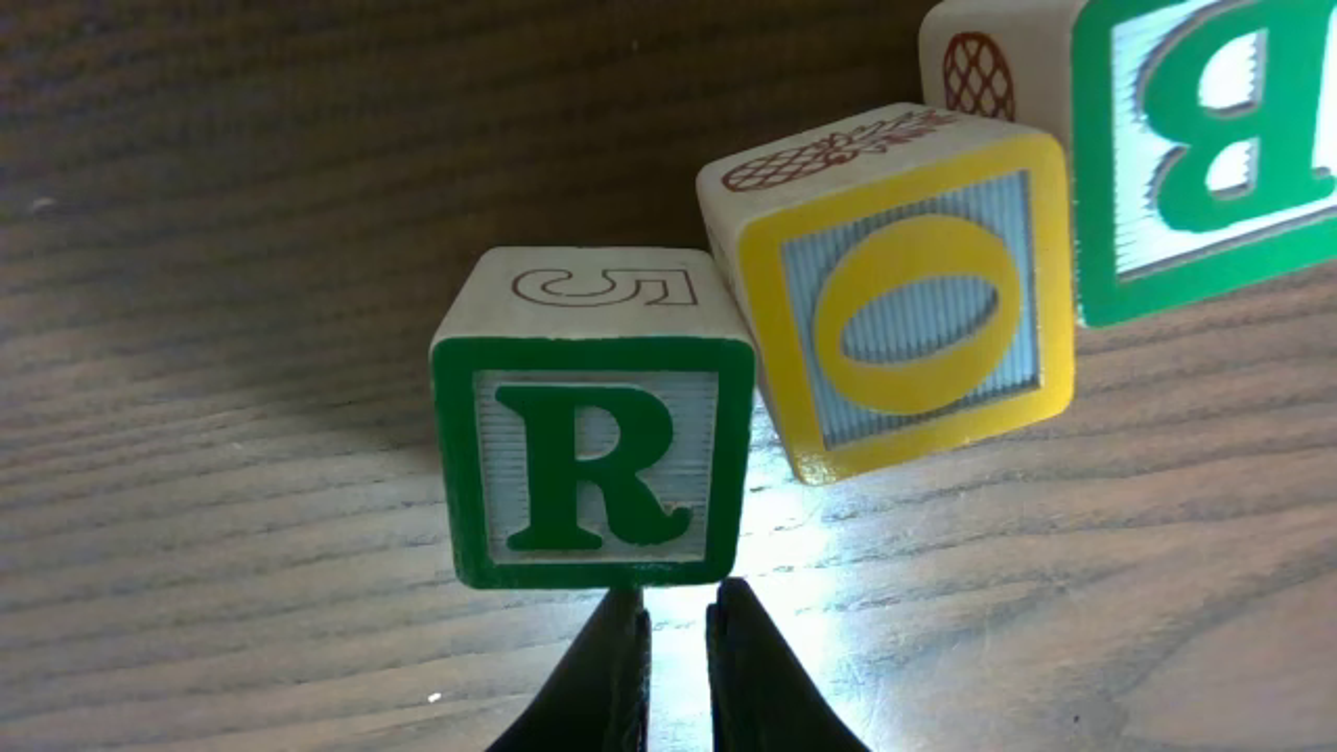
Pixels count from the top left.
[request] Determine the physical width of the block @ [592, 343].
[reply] about 3 centimeters
